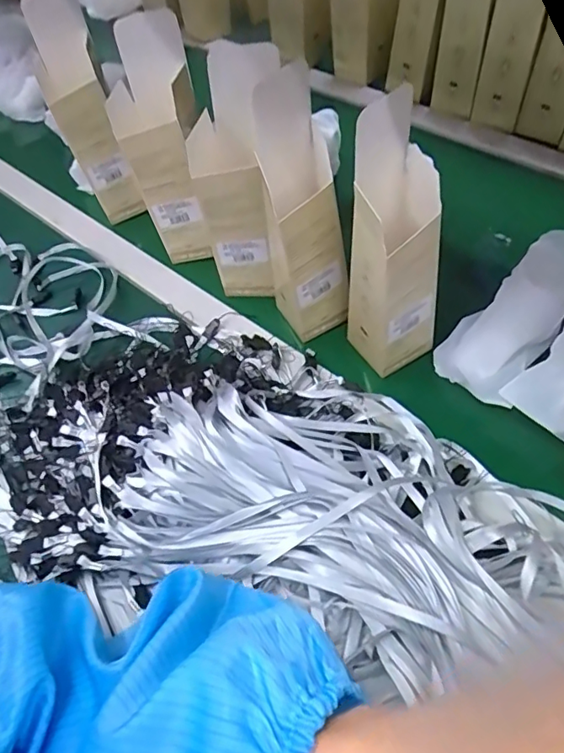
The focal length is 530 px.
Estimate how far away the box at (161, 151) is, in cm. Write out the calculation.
Endpoints: (136, 12), (176, 263)
Real span ≈ 26.5 cm
Span in pixels = sqrt((176 - 136)^2 + (263 - 12)^2) = 254 px
Distance = focal length * real span / span in pixels = 530 * 26.5 / 254 = 55.3 cm
